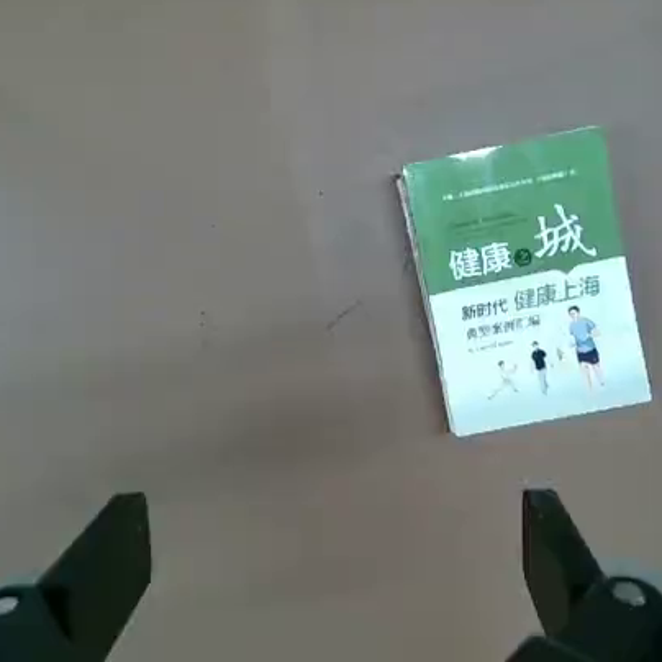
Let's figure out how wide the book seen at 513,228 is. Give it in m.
0.17 meters

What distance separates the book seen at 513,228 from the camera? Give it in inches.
21 inches

